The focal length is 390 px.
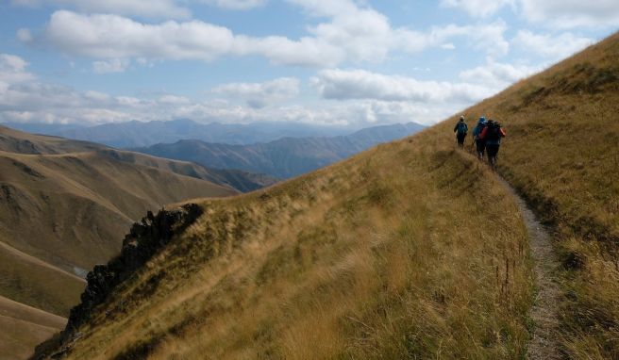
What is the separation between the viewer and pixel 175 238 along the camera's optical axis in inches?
1294

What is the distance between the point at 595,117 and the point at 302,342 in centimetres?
2060

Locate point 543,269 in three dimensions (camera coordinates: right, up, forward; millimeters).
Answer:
(4591, -1746, 7668)

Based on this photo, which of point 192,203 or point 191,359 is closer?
point 191,359

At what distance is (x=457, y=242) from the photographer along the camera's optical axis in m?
9.48

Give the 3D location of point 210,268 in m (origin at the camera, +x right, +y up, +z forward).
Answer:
(-6.46, -5.78, 25.67)

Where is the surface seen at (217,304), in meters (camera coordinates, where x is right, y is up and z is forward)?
(-4.05, -5.50, 17.23)

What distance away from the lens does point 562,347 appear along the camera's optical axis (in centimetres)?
494

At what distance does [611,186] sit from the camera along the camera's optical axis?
38.0 feet

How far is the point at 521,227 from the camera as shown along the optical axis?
998cm

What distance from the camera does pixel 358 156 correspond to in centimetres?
4044

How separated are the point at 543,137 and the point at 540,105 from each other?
857 centimetres

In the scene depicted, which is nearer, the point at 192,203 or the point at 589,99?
the point at 589,99

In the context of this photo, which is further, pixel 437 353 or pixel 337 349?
pixel 337 349

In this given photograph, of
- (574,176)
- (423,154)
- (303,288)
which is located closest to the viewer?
(303,288)

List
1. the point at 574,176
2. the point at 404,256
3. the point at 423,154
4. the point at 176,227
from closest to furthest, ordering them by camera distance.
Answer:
the point at 404,256, the point at 574,176, the point at 423,154, the point at 176,227

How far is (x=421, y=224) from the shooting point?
12.0 metres

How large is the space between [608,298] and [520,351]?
143 cm

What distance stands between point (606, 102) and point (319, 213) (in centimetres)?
1738

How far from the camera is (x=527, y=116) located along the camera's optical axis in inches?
1067

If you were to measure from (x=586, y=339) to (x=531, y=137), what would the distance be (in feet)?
69.2

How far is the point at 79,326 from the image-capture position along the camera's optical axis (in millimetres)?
32844

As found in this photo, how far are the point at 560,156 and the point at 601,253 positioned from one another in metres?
10.7
